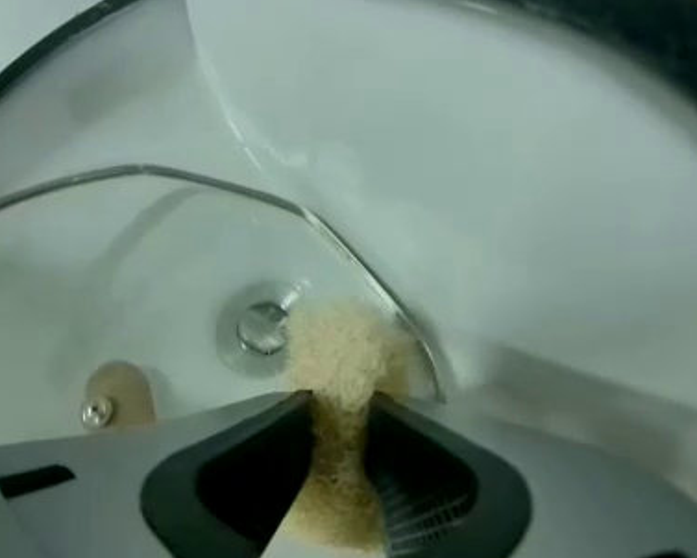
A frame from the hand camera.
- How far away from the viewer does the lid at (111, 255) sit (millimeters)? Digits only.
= 162
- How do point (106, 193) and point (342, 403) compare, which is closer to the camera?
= point (342, 403)
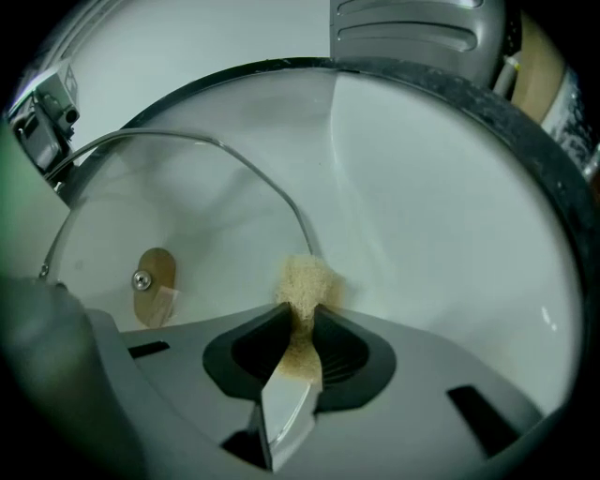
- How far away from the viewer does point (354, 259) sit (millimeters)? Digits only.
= 150
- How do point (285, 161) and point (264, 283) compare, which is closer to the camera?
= point (264, 283)
